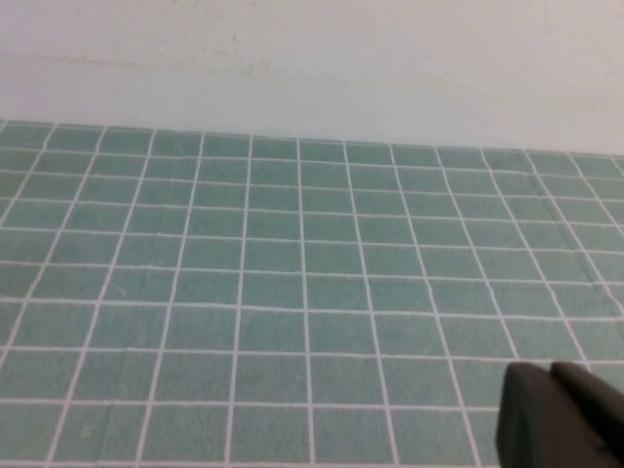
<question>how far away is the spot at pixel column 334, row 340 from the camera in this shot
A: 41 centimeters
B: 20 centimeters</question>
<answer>A</answer>
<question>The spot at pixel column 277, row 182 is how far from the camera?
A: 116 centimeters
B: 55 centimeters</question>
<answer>B</answer>
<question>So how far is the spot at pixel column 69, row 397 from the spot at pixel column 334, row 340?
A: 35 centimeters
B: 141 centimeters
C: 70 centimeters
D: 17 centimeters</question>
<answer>D</answer>
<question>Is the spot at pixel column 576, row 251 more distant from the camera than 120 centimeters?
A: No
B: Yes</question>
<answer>A</answer>
